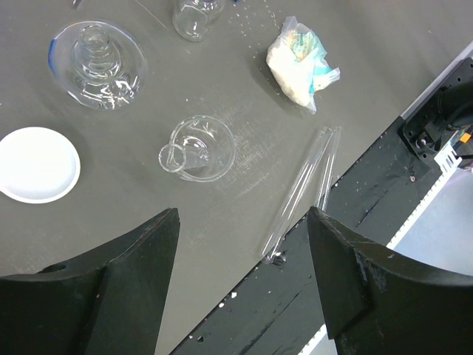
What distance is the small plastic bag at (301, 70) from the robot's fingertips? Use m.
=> 0.229 m.
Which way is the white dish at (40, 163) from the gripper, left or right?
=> Left.
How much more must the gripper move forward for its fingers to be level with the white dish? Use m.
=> 0.088 m.
